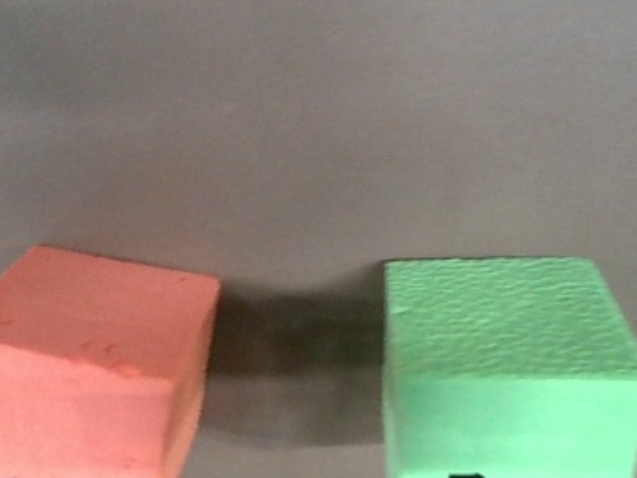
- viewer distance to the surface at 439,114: 19.9 cm.
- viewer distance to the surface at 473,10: 18.5 cm.
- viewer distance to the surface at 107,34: 19.4 cm.
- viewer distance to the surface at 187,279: 22.6 cm.
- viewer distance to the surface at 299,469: 27.1 cm.
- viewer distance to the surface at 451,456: 17.8 cm.
